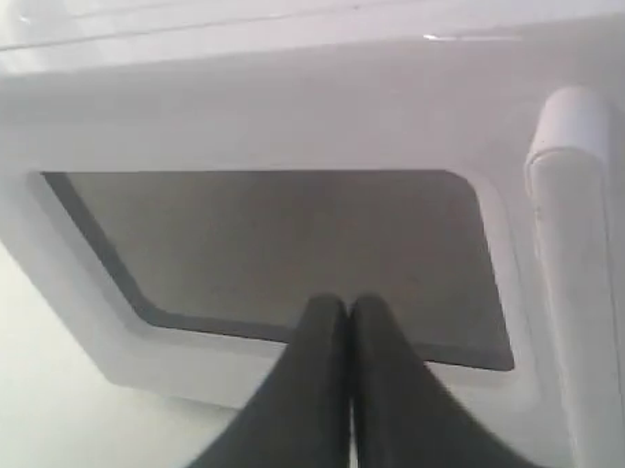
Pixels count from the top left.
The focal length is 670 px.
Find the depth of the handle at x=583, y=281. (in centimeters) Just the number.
20.2
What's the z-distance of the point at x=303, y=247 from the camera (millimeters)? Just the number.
314
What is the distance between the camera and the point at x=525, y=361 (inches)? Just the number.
11.3
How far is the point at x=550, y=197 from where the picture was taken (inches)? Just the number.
7.3
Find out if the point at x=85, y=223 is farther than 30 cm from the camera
Yep
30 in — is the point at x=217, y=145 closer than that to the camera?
Yep
